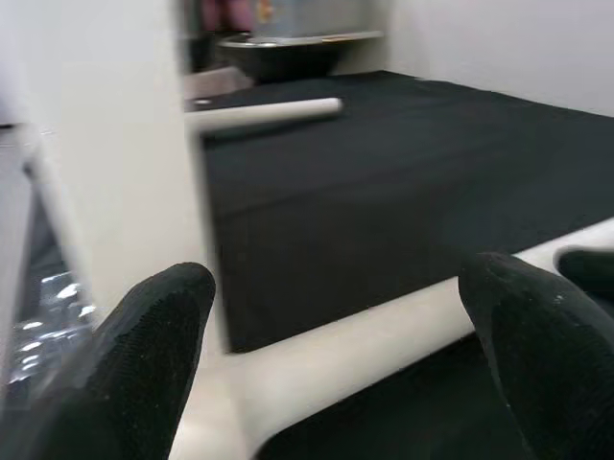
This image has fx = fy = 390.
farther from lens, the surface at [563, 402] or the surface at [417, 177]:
The surface at [417, 177]
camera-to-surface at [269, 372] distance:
18.6 centimetres
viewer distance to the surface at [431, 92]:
81.1 centimetres
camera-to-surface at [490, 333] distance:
8.7 centimetres
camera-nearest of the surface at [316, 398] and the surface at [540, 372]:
The surface at [540, 372]
